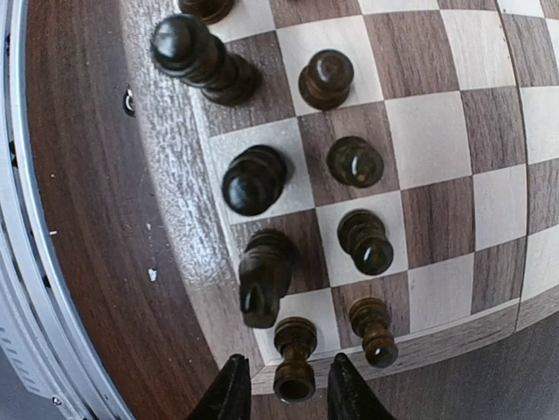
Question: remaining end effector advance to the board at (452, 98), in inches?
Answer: 1.3 in.

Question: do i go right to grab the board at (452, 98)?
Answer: Yes.

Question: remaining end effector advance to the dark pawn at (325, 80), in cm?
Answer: 0.8 cm.

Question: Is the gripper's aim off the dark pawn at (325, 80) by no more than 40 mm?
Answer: No.

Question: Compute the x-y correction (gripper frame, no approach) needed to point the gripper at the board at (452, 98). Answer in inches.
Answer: 2.2 in right / 3.4 in up.

